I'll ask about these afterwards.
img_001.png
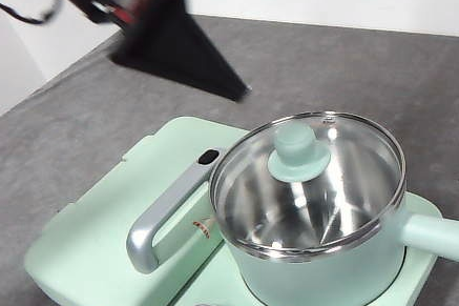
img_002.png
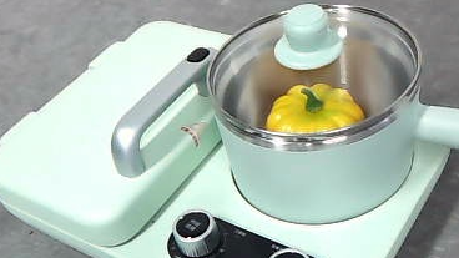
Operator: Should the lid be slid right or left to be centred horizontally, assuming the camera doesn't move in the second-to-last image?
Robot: left
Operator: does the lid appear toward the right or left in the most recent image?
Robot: right
